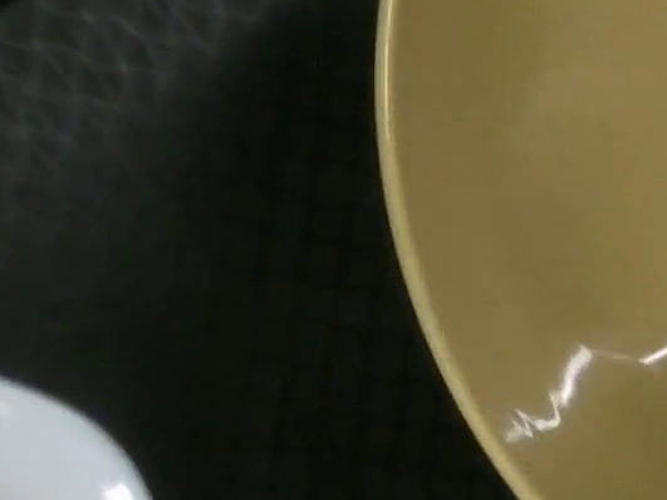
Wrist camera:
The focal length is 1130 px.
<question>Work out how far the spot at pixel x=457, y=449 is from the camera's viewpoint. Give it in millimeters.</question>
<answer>287 millimeters</answer>
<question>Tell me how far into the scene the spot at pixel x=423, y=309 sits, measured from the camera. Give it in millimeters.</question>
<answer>193 millimeters</answer>
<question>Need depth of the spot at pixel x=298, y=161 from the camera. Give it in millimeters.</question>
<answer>283 millimeters</answer>
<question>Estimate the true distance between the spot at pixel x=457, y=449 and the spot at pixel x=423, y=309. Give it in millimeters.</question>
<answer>104 millimeters</answer>
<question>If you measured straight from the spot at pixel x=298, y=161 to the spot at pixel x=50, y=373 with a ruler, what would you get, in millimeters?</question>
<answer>81 millimeters</answer>
